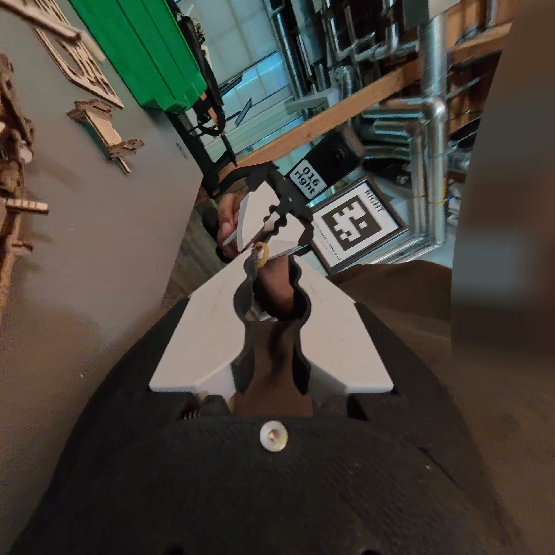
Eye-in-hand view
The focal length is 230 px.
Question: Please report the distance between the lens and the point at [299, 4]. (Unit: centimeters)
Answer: Estimated at 378.8 centimeters.

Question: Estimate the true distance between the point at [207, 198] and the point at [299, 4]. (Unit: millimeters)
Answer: 3854 millimeters

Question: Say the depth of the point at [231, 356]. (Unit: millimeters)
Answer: The camera is 71 millimeters from the point at [231, 356].

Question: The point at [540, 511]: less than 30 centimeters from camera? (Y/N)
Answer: Y

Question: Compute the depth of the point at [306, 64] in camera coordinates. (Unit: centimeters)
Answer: Its depth is about 453.6 centimeters.

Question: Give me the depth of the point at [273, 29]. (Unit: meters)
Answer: It's roughly 4.837 meters from the lens.

